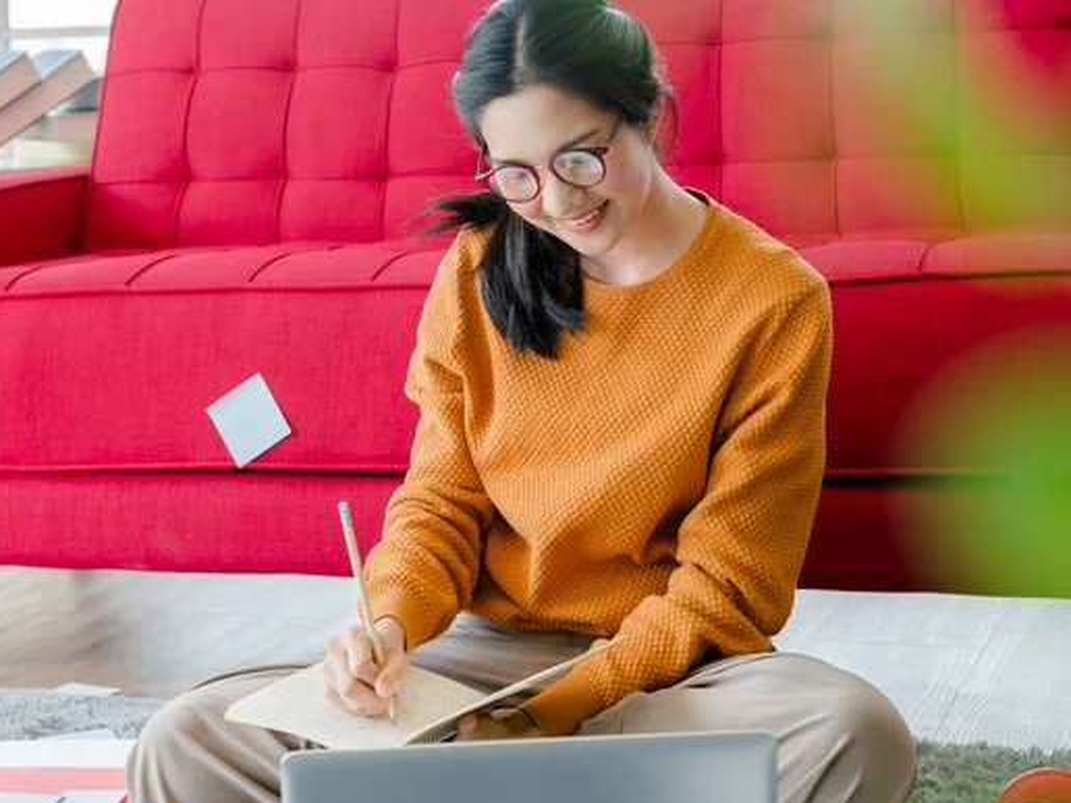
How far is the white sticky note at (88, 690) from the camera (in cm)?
231.1
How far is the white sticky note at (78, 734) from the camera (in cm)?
205.1
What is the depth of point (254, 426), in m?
2.188
